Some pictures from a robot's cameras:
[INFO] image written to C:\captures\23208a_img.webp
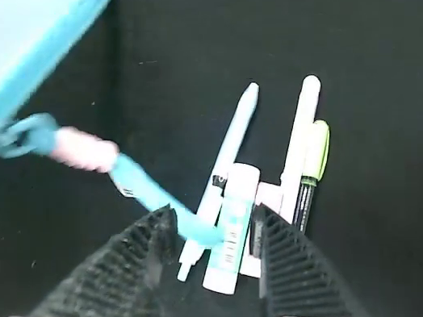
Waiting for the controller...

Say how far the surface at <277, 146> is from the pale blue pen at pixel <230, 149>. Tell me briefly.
Just about 3.4 cm.

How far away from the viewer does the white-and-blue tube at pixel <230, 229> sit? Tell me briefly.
It's about 23.4 cm away.

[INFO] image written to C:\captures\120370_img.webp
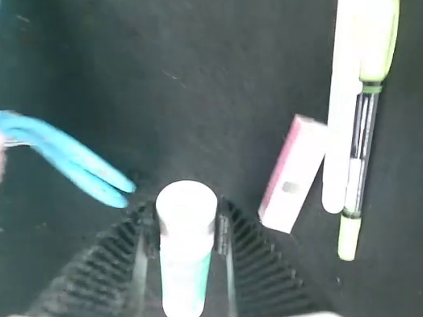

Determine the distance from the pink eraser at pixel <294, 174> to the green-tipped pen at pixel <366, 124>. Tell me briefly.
Looks like 4.2 cm.

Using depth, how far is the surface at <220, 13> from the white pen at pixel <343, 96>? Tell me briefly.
Approximately 7.2 cm.

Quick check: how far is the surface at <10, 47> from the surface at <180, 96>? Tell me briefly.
It's about 8.9 cm.

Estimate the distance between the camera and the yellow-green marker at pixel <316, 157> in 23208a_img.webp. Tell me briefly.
Its depth is about 25.1 cm.

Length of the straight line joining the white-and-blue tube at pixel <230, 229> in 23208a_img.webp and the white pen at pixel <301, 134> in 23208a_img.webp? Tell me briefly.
Close to 8.4 cm.

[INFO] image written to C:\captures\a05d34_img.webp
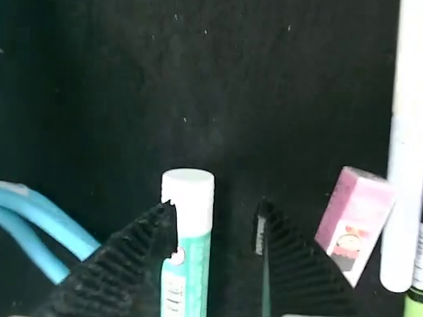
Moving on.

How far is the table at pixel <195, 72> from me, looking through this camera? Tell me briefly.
Depth: 14.2 cm.

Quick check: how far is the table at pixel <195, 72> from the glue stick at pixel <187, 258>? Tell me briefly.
I'd say 7.0 cm.

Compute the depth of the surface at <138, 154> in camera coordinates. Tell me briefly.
It's 15.1 cm away.

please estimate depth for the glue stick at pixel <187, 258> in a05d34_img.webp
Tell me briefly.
I'd say 13.4 cm.

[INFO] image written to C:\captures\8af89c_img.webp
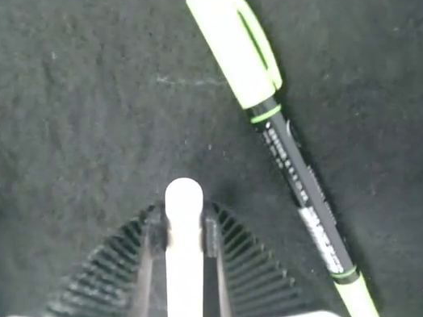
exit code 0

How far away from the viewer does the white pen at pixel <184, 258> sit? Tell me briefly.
Estimated at 12.1 cm.

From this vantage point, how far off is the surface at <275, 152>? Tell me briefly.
Maybe 12.1 cm.

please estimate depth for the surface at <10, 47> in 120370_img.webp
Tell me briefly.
About 18.5 cm.

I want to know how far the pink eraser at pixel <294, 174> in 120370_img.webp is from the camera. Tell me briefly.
I'd estimate 18.7 cm.

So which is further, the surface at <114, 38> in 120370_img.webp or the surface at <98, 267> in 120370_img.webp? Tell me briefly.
The more distant is the surface at <114, 38> in 120370_img.webp.

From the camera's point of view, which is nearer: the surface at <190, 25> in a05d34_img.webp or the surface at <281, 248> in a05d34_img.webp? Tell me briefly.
That would be the surface at <281, 248> in a05d34_img.webp.

